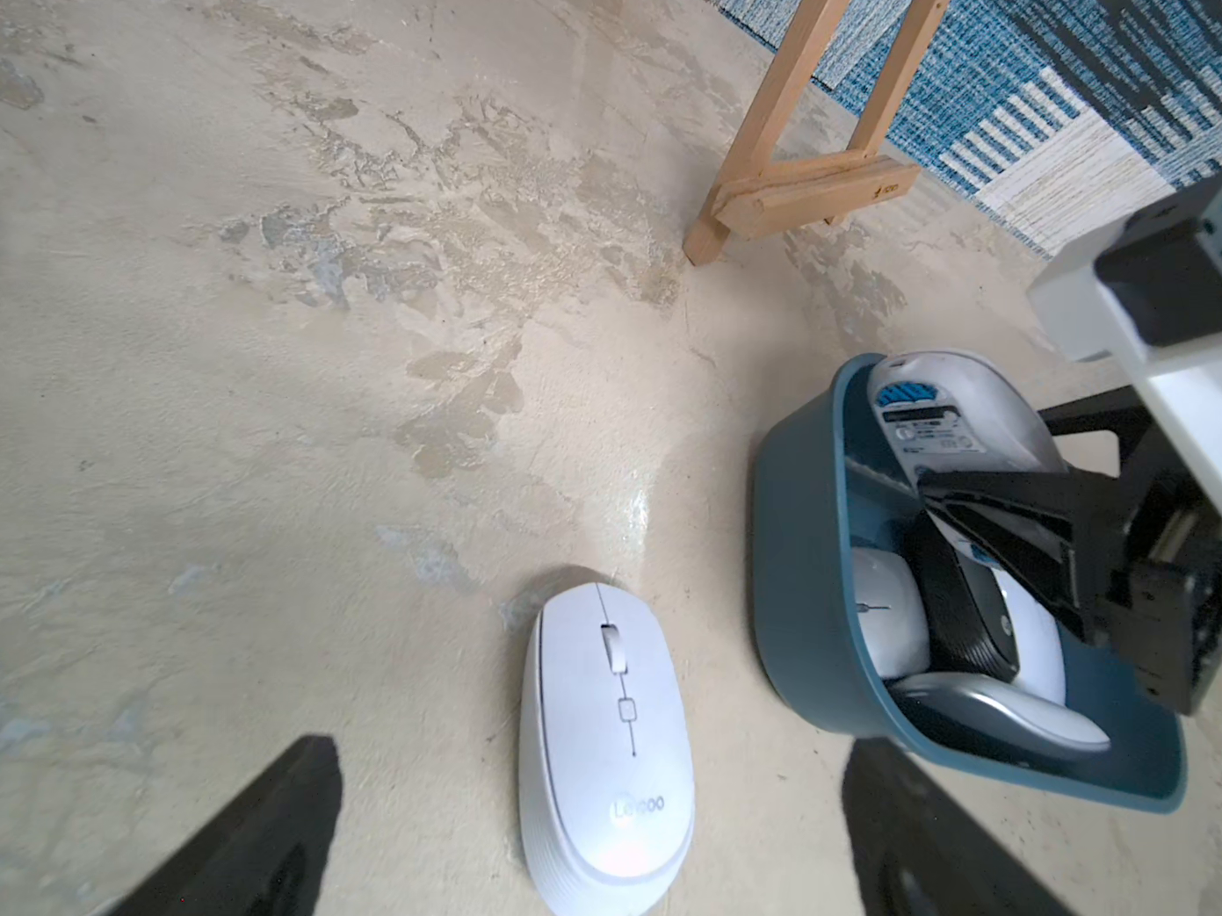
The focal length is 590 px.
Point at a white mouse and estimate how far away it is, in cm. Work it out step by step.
Position in the image: (606, 787)
Opposite edges: (519, 760), (690, 751)
Apparent size = sqrt((690 - 519)^2 + (760 - 751)^2) = 171 px
Real size ≈ 5.7 cm
Depth = focal length * real size / apparent size = 590 * 5.7 / 171 = 19.7 cm
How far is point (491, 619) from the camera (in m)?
0.210
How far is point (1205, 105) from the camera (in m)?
0.515
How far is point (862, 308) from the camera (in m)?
0.410
